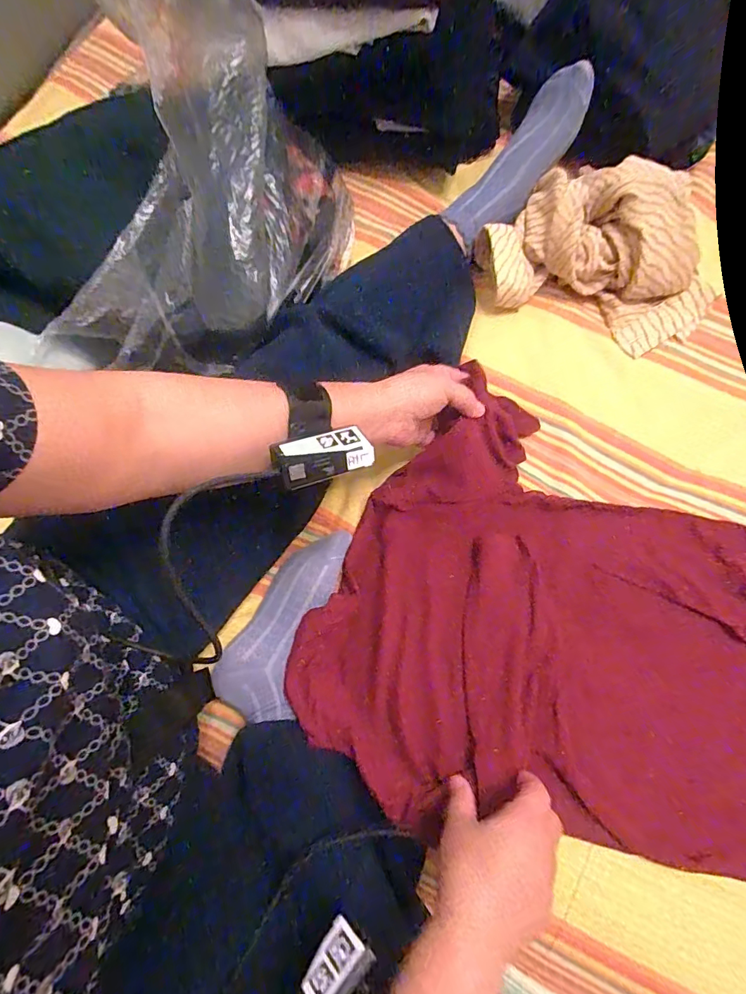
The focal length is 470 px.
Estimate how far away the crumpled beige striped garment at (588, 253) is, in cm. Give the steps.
Endpoints: (474, 256), (700, 256)
Actual size ≈ 25.9 cm
Size in pixels = 700 - 474 = 226 px
Distance = focal length · actual size / size in pixels = 470 · 25.9 / 226 = 53.9 cm
